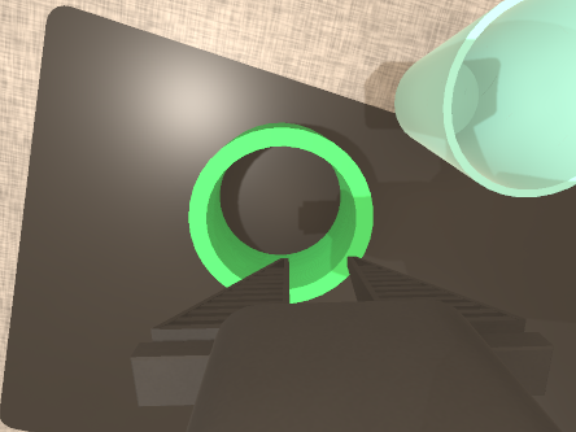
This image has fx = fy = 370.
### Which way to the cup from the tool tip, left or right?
right

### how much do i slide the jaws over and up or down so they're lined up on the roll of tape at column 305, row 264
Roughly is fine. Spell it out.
left zero centimetres, down four centimetres

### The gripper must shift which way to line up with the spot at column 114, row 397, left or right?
left

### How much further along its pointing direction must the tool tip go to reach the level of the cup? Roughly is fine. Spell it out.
six centimetres

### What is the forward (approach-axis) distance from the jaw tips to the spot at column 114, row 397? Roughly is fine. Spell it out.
ten centimetres

